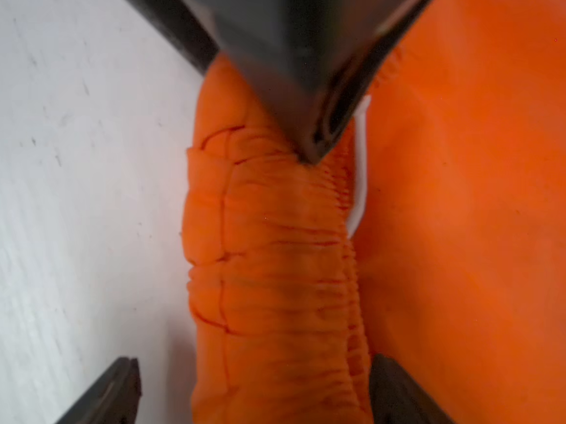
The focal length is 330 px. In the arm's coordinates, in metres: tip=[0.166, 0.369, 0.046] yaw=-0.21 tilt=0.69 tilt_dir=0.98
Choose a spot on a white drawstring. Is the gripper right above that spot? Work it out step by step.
White drawstring: at (355, 213)
Spot straight below the gripper: (248, 376)
Offset right in the picture ≈ 0.051 m
Offset up in the picture ≈ 0.048 m
Picture right, in the arm's axes = (cos(yaw), sin(yaw)) = (cos(-0.21), sin(-0.21)) = (0.978, -0.208)
Picture up, in the arm's axes = (-sin(yaw), cos(yaw)) = (0.208, 0.978)
Move = offset right × picture right + offset up × picture up = 0.051 × (0.978, -0.208) + 0.048 × (0.208, 0.978) = (0.060, 0.036) m
New position = tip + move = (0.166, 0.369) + (0.060, 0.036) = (0.226, 0.405) m
Length of the move = √(0.060² + 0.036²) = 0.070 m
Lined up (within 0.02 m)? 0.070 ≥ 0.02, so no
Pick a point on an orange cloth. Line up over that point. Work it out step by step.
Orange cloth: at (532, 278)
Spot straight below the gripper: (248, 376)
Offset right in the picture ≈ 0.154 m
Offset up in the picture ≈ 0.021 m
Picture right, in the arm's axes = (cos(yaw), sin(yaw)) = (cos(-0.21), sin(-0.21)) = (0.978, -0.208)
Picture up, in the arm's axes = (-sin(yaw), cos(yaw)) = (0.208, 0.978)
Move = offset right × picture right + offset up × picture up = 0.154 × (0.978, -0.208) + 0.021 × (0.208, 0.978) = (0.155, -0.011) m
New position = tip + move = (0.166, 0.369) + (0.155, -0.011) = (0.321, 0.358) m
Length of the move = √(0.155² + (-0.011)²) = 0.155 m
Already lined up (within 0.02 m)? 0.155 ≥ 0.02, so no
